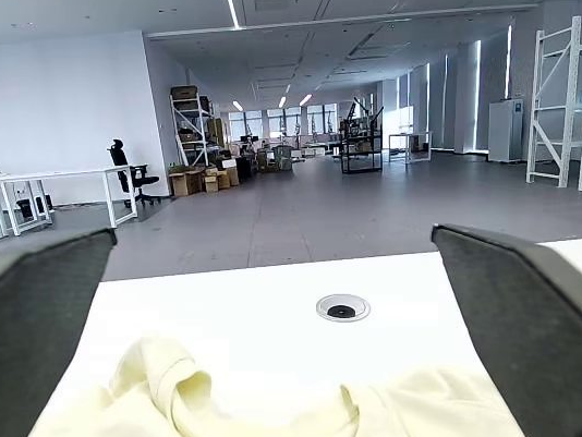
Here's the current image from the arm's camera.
Input: farther from camera: the spot at pixel column 555, row 255 or the spot at pixel column 274, row 301?
Output: spot at pixel column 274, row 301
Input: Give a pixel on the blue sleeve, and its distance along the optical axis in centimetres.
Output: Not in frame.
Input: Which is nearest the camera out of the spot at pixel column 553, row 278 and the spot at pixel column 199, row 436?
Output: spot at pixel column 553, row 278
